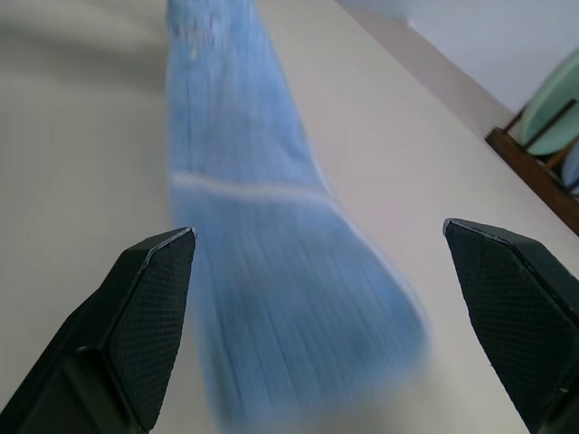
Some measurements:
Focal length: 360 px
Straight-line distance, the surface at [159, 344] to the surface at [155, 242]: 2.3 centimetres.
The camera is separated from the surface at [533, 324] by 6.7 centimetres.
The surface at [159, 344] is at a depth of 7.6 centimetres.
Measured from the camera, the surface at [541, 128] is 43.0 centimetres away.
